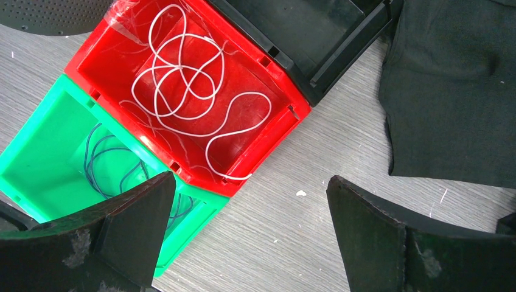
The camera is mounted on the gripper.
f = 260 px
After exchanging the two side halves of this picture, would the right half contain the part of the green bin located at <36, 140>?
yes

Once the photo is flipped left to right, which side of the frame holds the green bin located at <36, 140>, left or right?
right

